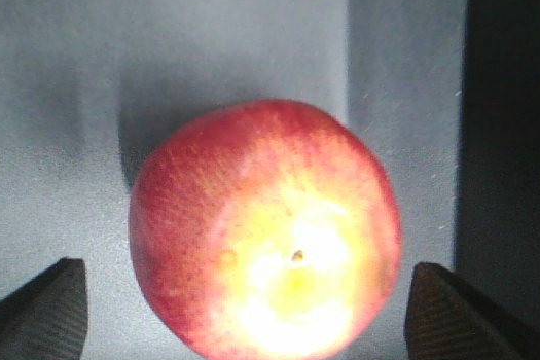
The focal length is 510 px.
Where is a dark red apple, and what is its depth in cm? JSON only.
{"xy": [265, 232], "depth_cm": 12.7}
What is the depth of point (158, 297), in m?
0.137
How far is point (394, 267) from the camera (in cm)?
14.6
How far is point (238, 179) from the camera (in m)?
0.126
